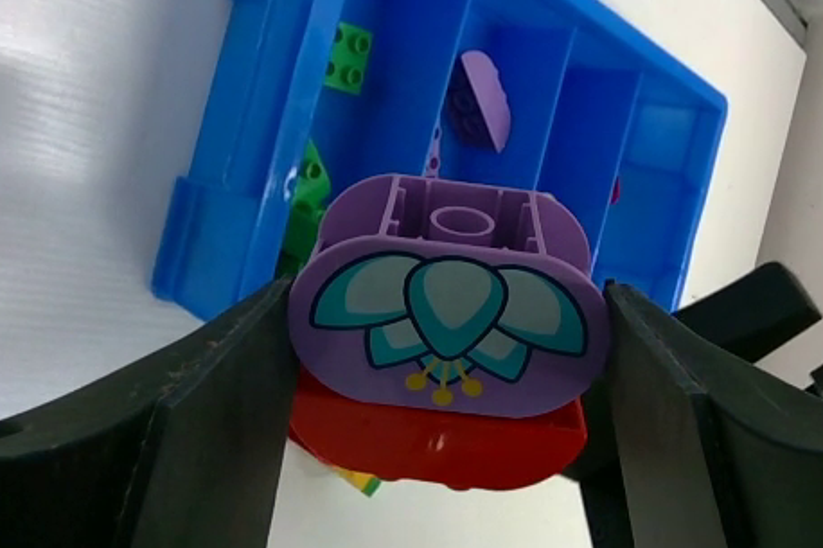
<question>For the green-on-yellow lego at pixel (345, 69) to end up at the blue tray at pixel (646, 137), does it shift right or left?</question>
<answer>right</answer>
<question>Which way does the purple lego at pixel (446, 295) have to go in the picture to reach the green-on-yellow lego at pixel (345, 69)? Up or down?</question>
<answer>up</answer>
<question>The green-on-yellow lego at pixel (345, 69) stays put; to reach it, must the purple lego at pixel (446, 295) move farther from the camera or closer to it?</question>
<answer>farther</answer>
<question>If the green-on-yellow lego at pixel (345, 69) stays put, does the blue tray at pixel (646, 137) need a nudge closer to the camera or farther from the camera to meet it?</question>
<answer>closer</answer>
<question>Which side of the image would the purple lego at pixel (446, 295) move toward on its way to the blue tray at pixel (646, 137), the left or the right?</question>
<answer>right</answer>
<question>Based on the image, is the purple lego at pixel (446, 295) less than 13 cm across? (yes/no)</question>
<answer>Yes.</answer>
